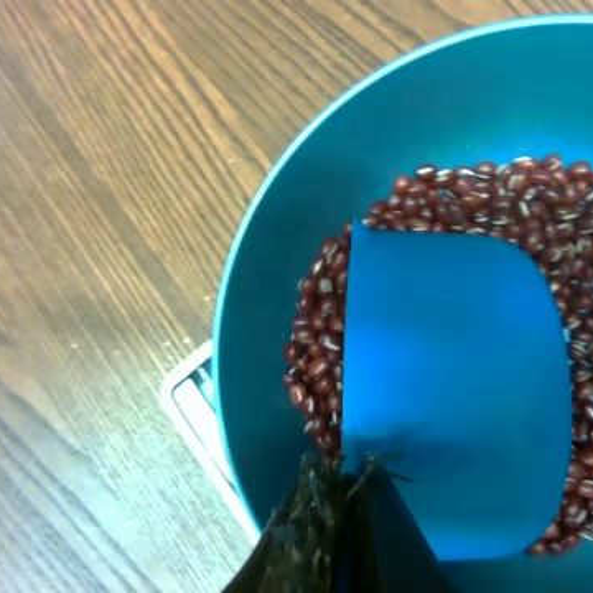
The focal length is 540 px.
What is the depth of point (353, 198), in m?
0.173
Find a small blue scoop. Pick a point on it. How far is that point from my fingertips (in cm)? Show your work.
Where the fingertips would meet: at (354, 490), depth: about 9.5 cm
Small blue scoop: at (457, 364), depth: about 11.0 cm
Ahead = object depth - fingertip depth = 11.0 - 9.5 = 1.5 cm
Right of the fingertips: about 2.1 cm
Down from the fingertips: about -2.0 cm
Distance = sqrt(ahead^2 + right^2 + down^2) = sqrt(1.5^2 + 2.1^2 + (-2.0)^2) = 3.3 cm
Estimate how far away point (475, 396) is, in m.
0.109
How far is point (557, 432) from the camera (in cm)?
11.5
